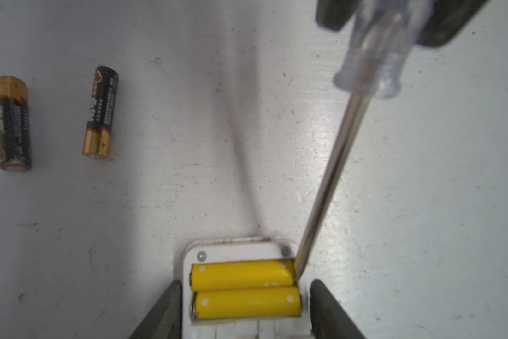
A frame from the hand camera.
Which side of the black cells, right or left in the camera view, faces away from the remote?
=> Left.
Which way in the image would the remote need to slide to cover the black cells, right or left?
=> Left.
